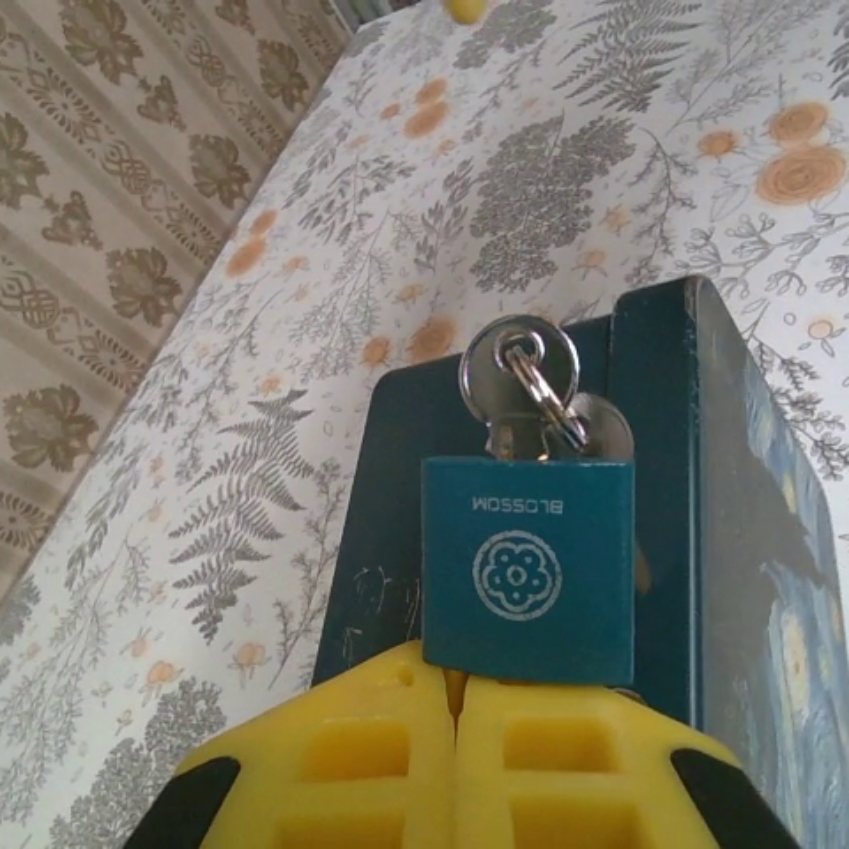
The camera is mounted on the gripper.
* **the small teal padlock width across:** 2.4 centimetres.
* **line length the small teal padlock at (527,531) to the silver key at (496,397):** 2.2 centimetres.
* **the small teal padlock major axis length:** 4.6 centimetres.
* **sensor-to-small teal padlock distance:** 7.9 centimetres.
